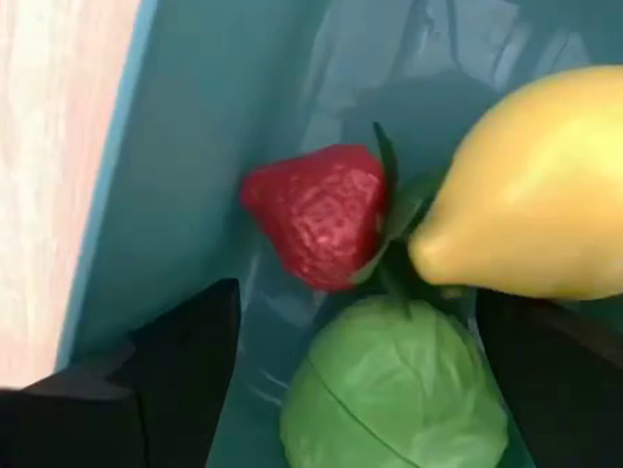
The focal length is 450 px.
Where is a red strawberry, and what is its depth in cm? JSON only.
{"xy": [319, 215], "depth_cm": 9.1}
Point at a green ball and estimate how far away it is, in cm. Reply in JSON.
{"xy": [389, 383], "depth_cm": 8.3}
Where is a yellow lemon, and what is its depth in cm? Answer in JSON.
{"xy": [584, 182], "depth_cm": 6.9}
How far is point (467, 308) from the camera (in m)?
0.104
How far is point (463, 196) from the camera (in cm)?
7.8
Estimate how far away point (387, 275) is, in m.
0.096
